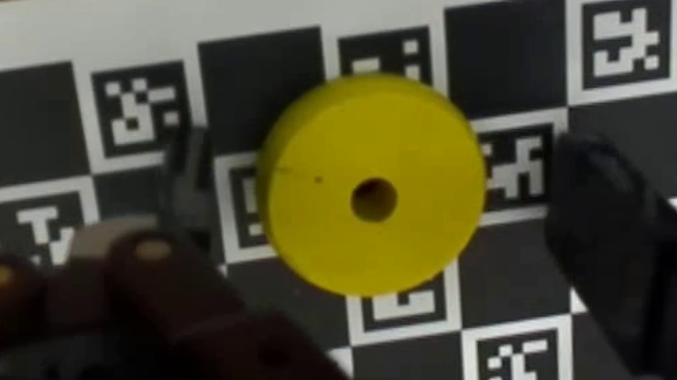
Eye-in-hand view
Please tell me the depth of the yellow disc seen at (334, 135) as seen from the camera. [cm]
15.7

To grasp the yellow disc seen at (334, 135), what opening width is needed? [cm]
3.7

